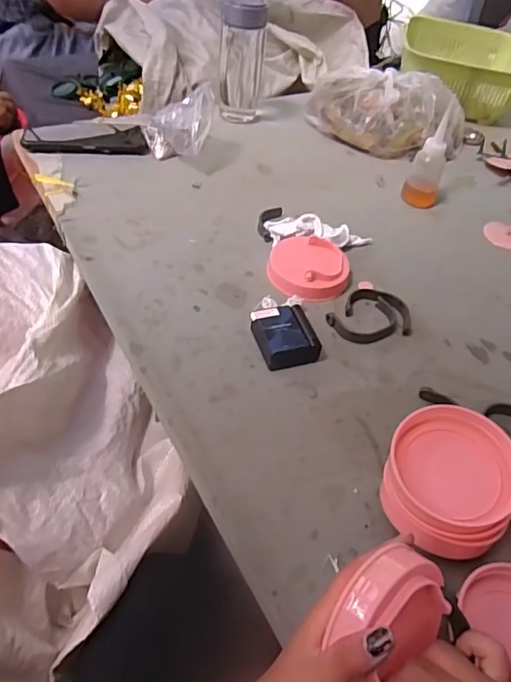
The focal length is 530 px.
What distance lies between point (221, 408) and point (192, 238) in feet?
0.830

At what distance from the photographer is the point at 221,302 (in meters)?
0.585

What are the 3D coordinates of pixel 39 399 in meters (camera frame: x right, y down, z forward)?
(-0.197, 0.053, 0.495)

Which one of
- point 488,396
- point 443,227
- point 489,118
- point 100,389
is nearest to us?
point 488,396

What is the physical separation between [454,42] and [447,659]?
114.5 centimetres

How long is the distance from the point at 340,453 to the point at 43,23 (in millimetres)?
1777

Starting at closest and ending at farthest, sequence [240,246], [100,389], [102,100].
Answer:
[100,389] < [240,246] < [102,100]

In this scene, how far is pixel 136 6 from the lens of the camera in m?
1.231

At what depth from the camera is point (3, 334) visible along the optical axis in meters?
0.576

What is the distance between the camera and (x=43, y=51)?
171.6 cm

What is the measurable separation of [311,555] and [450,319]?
335 mm

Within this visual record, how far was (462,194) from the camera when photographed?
0.790 metres

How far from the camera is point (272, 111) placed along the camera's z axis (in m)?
0.893

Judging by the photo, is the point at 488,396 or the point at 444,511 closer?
the point at 444,511

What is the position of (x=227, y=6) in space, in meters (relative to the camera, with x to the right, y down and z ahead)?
(-0.039, -0.480, 0.760)

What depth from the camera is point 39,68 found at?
1.392 metres

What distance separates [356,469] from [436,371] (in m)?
0.154

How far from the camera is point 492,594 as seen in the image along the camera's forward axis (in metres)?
0.383

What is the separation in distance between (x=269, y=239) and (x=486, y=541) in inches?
16.59

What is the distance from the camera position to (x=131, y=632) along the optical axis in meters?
0.536

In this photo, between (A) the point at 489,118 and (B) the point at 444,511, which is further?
(A) the point at 489,118

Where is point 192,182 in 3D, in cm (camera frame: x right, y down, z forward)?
(-8.7, -22.1, 74.1)

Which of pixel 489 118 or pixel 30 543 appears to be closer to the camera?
pixel 30 543
